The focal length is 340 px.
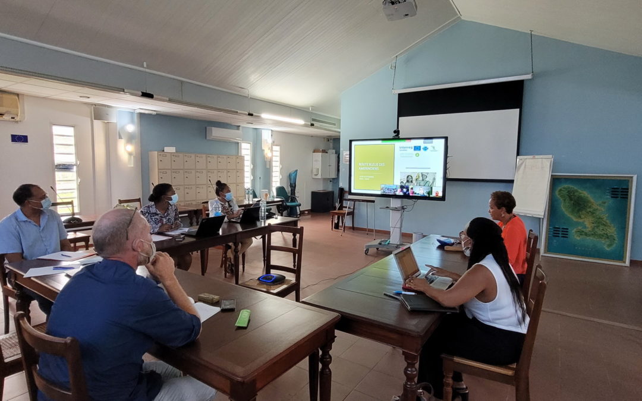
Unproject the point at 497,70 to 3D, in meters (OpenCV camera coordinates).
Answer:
(3.08, -2.27, 6.00)

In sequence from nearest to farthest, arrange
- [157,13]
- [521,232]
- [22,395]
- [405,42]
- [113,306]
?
[113,306]
[22,395]
[521,232]
[157,13]
[405,42]

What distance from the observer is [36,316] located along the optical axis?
3275 millimetres

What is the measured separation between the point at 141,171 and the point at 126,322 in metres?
6.33

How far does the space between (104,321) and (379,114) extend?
6.80 m

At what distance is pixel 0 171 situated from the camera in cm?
506

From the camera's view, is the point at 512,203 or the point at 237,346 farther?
the point at 512,203

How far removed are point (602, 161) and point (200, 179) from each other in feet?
23.8

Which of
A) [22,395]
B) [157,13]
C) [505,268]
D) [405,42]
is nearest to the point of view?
[505,268]

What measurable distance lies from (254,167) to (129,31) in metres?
5.04

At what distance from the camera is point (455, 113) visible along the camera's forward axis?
636 centimetres

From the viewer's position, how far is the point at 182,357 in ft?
4.34

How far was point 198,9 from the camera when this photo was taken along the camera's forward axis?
4184 mm

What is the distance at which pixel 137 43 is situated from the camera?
453 centimetres

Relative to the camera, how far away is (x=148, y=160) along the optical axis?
6801mm

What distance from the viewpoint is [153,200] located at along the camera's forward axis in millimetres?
3725

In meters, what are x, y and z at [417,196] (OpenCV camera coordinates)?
(1.54, -0.07, 5.53)

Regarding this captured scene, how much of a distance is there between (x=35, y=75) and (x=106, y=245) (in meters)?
4.06

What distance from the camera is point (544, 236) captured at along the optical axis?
18.7 feet

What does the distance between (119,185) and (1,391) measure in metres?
5.56

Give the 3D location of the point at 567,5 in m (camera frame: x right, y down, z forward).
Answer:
(2.90, -2.29, 4.05)

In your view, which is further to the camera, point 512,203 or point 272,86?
point 272,86

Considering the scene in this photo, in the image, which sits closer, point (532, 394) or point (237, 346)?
point (237, 346)
